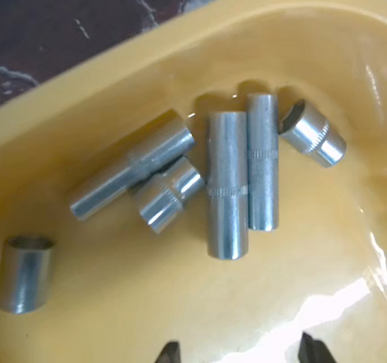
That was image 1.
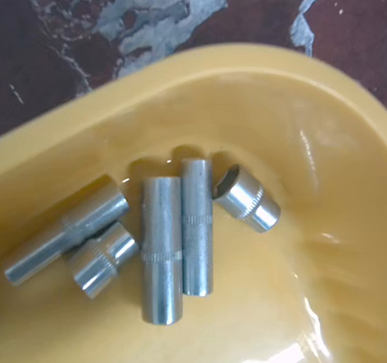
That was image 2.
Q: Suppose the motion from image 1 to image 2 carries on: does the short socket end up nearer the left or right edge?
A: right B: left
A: B
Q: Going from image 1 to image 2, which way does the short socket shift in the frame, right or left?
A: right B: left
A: B
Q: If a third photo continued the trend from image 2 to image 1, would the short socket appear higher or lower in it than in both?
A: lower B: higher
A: B
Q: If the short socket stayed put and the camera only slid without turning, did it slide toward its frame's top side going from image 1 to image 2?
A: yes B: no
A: A
